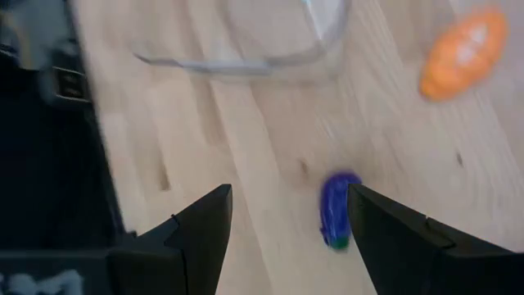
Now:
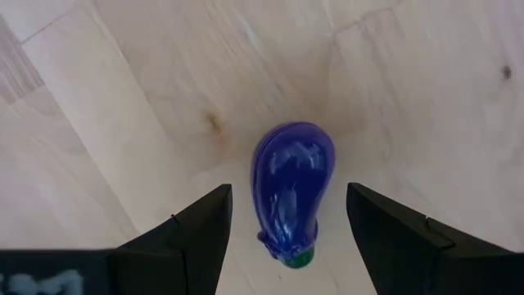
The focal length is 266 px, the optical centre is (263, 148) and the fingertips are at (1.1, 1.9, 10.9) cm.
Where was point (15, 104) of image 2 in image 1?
[211, 147]
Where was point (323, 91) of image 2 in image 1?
[362, 161]
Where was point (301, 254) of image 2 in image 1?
[341, 237]
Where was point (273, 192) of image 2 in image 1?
[330, 209]
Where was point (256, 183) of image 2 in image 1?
[322, 203]
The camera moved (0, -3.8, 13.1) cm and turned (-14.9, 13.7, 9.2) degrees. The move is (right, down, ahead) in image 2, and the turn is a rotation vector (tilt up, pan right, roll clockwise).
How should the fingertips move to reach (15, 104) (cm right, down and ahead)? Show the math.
In image 1: (211, 147)
Lens distortion: small
With the camera's turn undone = (211, 147) rotated by (14.9, -13.7, -9.2) degrees = (132, 88)
Disparity in x = 132 - 15 = 117 px
Pixels from centre = 132 - 263 = -131 px
Depth = (focal length * move right - pixels from centre * move ahead) / disparity = (266 * 0 - (-131) * 13.1) / 117 = (0 - (-1716.1)) / 117 = 1716.1 / 117 = 14.7 cm
Right of the camera ~ -13.9 cm
Down from the camera ~ -2.5 cm
From the fingertips = (right, down, depth) - fingertips = (-13.9, -2.5, 14.7) - (1.1, 1.9, 10.9) = (-15.0, -4.4, 3.8) cm
Between the fingers? no
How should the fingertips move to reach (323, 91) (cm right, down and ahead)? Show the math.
In image 1: (362, 161)
Lens distortion: small
With the camera's turn undone = (362, 161) rotated by (14.9, -13.7, -9.2) degrees = (291, 81)
Disparity in x = 291 - 323 = -32 px
Pixels from centre = 291 - 263 = 28 px
Depth = (focal length * move right - pixels from centre * move ahead) / disparity = (266 * 0 - 28 * 13.1) / (-32) = (0 - 366.8) / (-32) = -366.8 / (-32) = 11.5 cm
Right of the camera = (x - centre x) * depth / focal length = (323 - 263) * 11.5 / 266 = 2.6 cm
Down from the camera = (y - centre y) * depth / focal length = (91 - 148) * 11.5 / 266 = -2.5 cm
From the fingertips = (right, down, depth) - fingertips = (2.6, -2.5, 11.5) - (1.1, 1.9, 10.9) = (1.5, -4.4, 0.6) cm
Between the fingers? no
